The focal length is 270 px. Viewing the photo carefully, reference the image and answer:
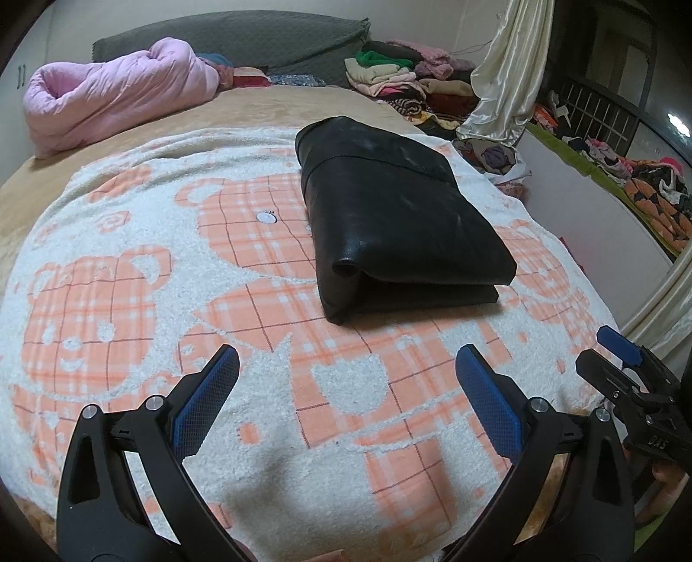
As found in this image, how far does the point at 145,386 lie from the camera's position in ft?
0.493

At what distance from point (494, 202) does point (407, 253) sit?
441mm

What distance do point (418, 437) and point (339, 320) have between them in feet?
0.409

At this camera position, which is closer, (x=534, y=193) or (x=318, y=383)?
(x=318, y=383)

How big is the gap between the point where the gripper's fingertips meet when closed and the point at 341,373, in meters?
0.083

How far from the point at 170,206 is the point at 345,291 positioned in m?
0.296

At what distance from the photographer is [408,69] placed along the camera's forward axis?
4.313 ft

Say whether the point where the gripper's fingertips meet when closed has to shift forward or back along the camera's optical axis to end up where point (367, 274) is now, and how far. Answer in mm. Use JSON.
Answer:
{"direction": "forward", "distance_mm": 70}

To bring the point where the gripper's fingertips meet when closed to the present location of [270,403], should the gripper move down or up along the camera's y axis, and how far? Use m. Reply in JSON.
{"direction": "down", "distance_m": 0.058}

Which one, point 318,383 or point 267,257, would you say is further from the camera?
point 267,257

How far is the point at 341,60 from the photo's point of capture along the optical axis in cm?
151.1

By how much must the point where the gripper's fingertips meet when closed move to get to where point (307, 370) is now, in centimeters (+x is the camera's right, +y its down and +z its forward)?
(-3.0, 3.9, 6.7)

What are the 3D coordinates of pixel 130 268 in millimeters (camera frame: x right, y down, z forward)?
(-242, -9, 227)

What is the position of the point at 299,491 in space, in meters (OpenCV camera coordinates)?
(-0.032, 0.146, 0.135)

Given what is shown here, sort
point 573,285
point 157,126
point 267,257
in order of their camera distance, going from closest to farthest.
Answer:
point 267,257 < point 573,285 < point 157,126

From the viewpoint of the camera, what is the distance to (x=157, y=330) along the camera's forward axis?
18.9cm

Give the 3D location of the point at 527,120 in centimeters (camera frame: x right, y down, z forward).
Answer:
(130.4, -111.8, 134.4)

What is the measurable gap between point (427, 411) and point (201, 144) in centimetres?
58.4

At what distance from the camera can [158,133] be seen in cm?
54.8

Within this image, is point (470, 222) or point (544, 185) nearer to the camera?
point (470, 222)

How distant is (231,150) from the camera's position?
46.7 cm

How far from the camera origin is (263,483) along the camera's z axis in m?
0.133

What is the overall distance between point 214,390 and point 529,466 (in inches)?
4.06

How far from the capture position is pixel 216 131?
51.7 cm

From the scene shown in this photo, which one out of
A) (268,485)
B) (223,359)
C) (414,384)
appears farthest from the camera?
(414,384)

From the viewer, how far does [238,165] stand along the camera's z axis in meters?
0.427

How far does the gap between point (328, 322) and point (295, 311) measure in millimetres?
32
